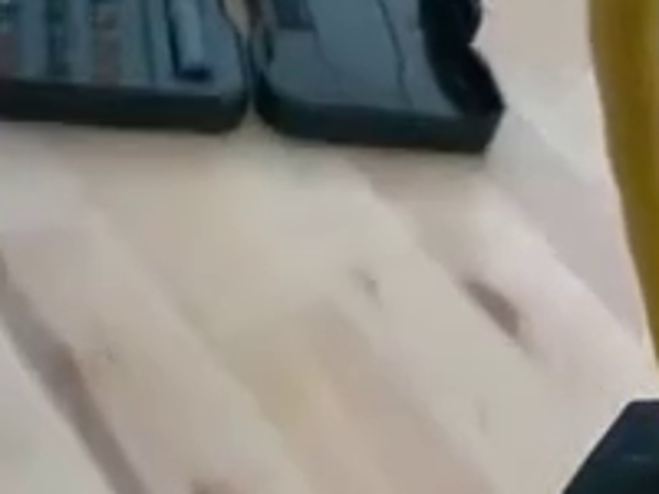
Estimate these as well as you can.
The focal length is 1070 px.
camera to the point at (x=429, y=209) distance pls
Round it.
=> Around 15 inches
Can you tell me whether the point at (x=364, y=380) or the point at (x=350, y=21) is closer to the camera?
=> The point at (x=364, y=380)
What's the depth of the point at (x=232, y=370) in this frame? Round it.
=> Around 12 inches
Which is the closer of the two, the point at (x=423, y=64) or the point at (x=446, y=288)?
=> The point at (x=446, y=288)
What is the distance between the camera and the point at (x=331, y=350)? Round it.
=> Around 13 inches
